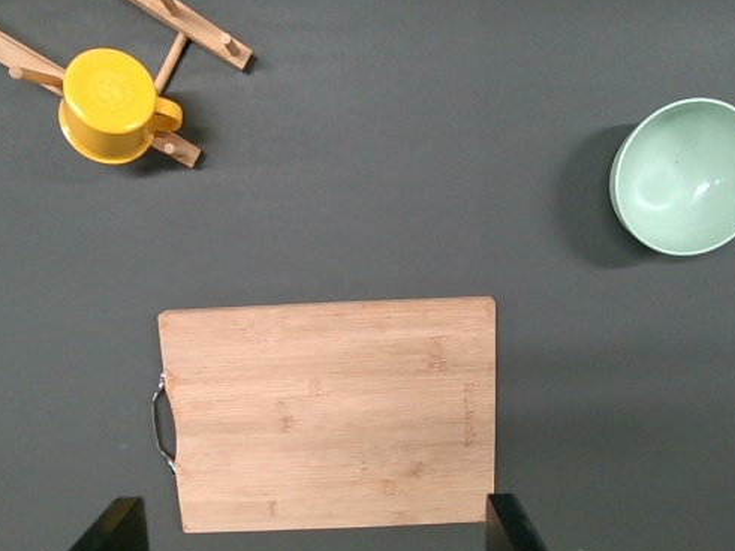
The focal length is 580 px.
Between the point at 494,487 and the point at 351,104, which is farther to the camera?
the point at 494,487

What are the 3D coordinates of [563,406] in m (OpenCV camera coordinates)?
(0.203, 0.136, 0.596)

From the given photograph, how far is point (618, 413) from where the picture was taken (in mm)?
599

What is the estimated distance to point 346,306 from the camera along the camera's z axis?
1.857 ft

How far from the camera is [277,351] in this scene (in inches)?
22.42

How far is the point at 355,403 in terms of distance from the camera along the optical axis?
1.893 feet

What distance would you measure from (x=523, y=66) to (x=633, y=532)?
498 mm

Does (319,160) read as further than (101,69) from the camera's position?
Yes

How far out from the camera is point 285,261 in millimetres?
571

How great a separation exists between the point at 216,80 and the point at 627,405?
52.1cm

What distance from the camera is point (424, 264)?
0.574m

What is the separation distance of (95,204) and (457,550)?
0.518m

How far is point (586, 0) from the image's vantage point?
0.548m

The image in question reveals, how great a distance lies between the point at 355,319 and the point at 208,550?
304 millimetres

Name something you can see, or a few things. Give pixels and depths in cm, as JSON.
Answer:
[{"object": "wooden cutting board", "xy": [330, 412], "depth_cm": 57.8}, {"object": "mint-green bowl", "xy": [689, 175], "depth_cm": 56.2}]

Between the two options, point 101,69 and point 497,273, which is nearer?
point 101,69

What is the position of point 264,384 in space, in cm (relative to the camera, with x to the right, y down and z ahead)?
(-10.4, 10.9, 57.4)

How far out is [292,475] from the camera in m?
0.588
